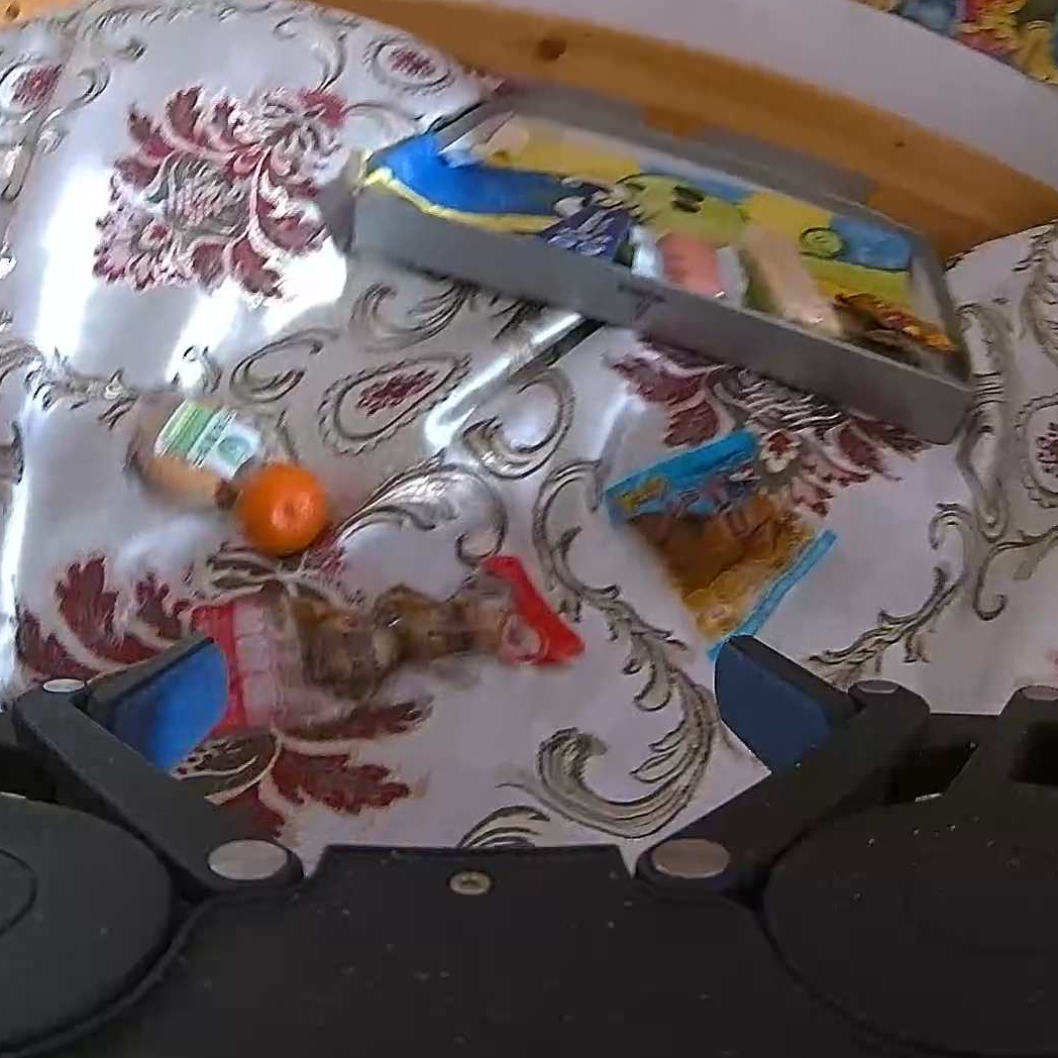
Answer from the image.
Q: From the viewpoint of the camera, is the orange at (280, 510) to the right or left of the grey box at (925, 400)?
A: Left.
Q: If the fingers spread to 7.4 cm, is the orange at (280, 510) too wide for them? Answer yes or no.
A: No.
